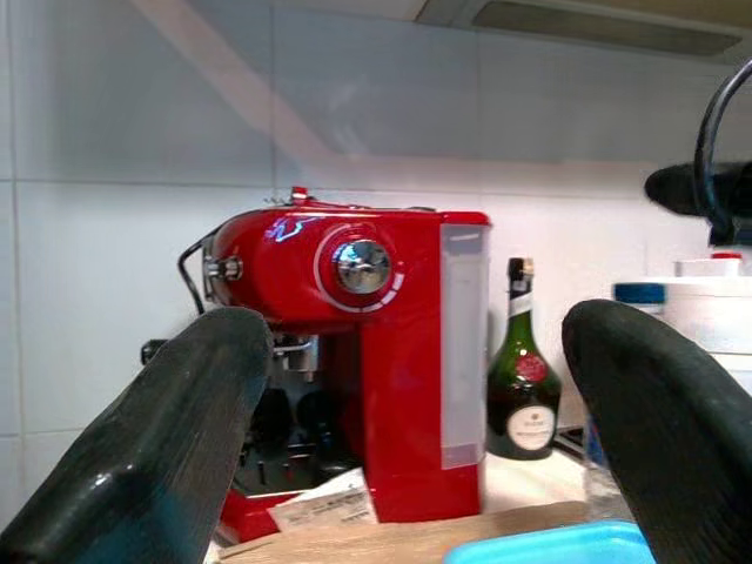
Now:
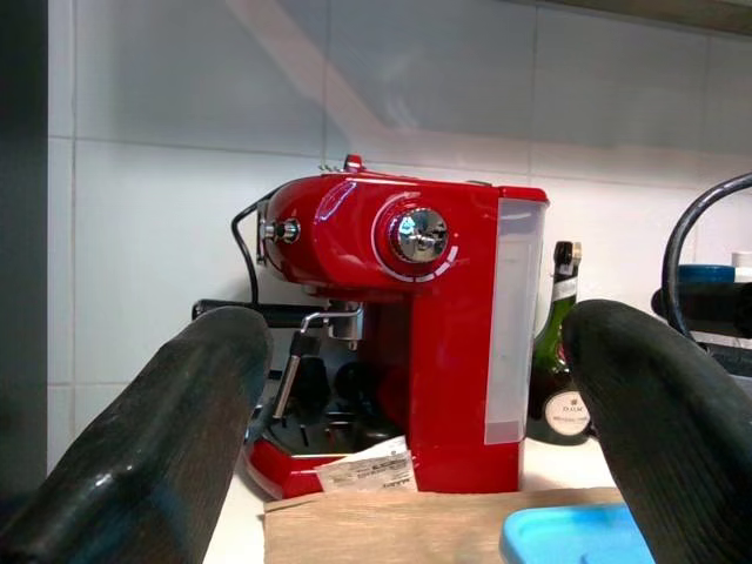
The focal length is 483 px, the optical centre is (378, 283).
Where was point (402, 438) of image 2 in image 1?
[359, 470]
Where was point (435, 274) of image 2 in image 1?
[382, 303]
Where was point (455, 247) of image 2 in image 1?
[400, 275]
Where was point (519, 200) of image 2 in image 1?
[461, 225]
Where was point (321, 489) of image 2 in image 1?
[277, 530]
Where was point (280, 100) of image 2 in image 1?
[226, 133]
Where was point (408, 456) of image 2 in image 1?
[364, 489]
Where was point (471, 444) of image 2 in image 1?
[429, 470]
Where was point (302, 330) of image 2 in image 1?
hidden
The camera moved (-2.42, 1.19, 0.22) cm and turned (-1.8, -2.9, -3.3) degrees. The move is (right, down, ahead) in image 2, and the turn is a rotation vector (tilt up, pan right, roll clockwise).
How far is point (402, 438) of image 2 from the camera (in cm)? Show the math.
Match in image 1: (359, 470)
Lens distortion: small
With the camera's turn undone = (359, 470) rotated by (1.8, 2.9, 3.3) degrees = (373, 452)
Disparity in x = 373 - 402 = -29 px
Pixels from centre = 373 - 378 = -5 px
Depth = (focal length * move right - pixels from centre * move ahead) / disparity = (483 * (-2.42) - (-5) * 0.22) / (-29) = (-1168.86 - (-1.1)) / (-29) = -1167.76 / (-29) = 40.3 cm
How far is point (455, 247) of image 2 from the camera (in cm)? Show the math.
Match in image 1: (400, 275)
Lens distortion: small
With the camera's turn undone = (400, 275) rotated by (1.8, 2.9, 3.3) degrees = (425, 262)
Disparity in x = 425 - 455 = -30 px
Pixels from centre = 425 - 378 = 47 px
Depth = (focal length * move right - pixels from centre * move ahead) / disparity = (483 * (-2.42) - 47 * 0.22) / (-30) = (-1168.86 - 10.34) / (-30) = -1179.2 / (-30) = 39.3 cm
